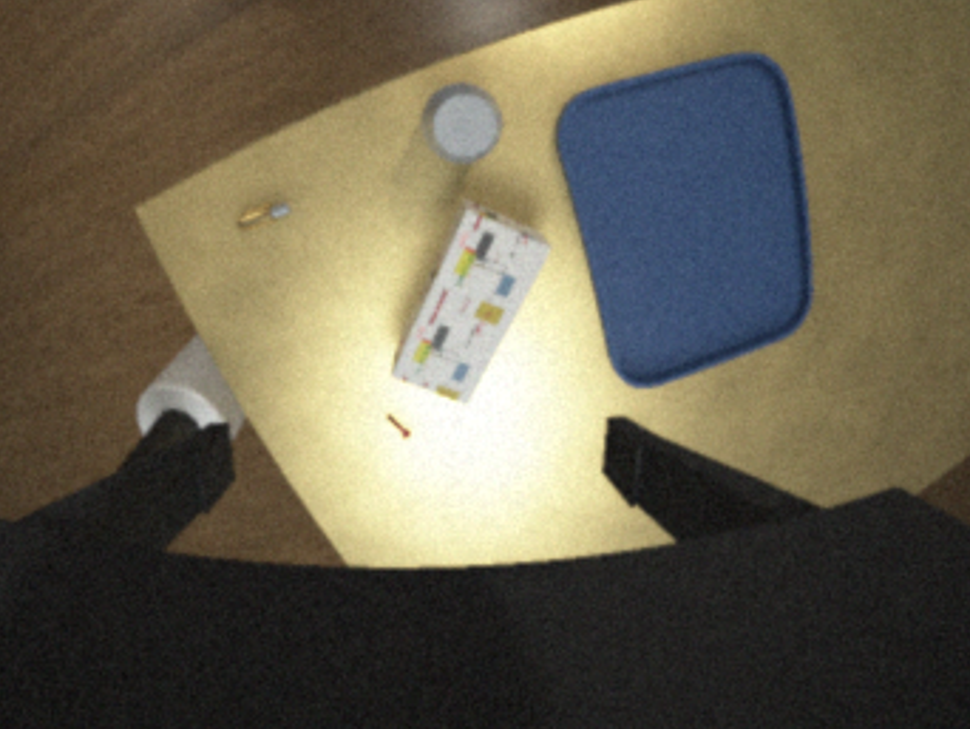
Prompt: Suppose you drive the end effector forward by 0.48 m. Would you still come up short of the box at (469, 302)? Yes or no?
Response: no

Prompt: Suppose you drive the end effector forward by 0.1 m. Would you still come up short of the plug at (262, 216)? Yes or no?
Response: yes

Prompt: Suppose you drive the end effector forward by 0.3 m. Would you still come up short of the tray at (690, 214)? Yes or no?
Response: no

Prompt: Suppose you drive the end effector forward by 0.2 m. Would you still come up short of the bottle at (460, 123)? Yes or no?
Response: no

Prompt: Suppose you drive the end effector forward by 0.46 m. Would you still come up short of point (565, 265)? Yes or no?
Response: no

Prompt: Suppose you drive the end effector forward by 0.1 m. Would you still come up short of point (497, 551)? Yes or no?
Response: yes

Prompt: move needed by the fingertips to reach point (528, 58), gripper frame
Answer in m.
Response: right 0.074 m, up 0.188 m, forward 0.190 m

Prompt: Lateral offset direction of the tray at (690, 214) relative to the TCP: left or right?
Response: right

